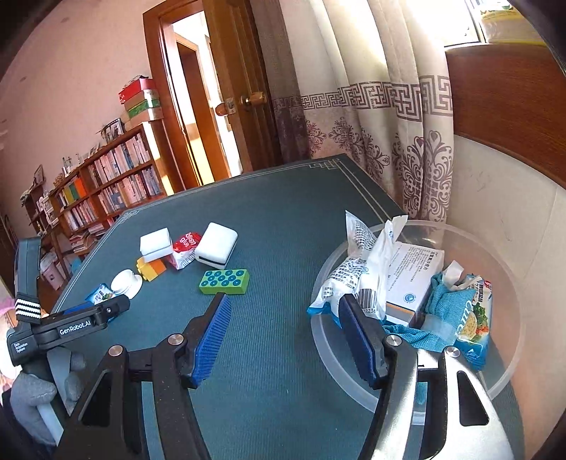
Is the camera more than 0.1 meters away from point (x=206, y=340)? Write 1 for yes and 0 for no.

0

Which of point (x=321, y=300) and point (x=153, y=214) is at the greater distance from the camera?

Point (x=153, y=214)

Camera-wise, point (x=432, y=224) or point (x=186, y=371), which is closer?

Point (x=186, y=371)

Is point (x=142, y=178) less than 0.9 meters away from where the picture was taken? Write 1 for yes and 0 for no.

0

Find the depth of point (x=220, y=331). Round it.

0.10 meters

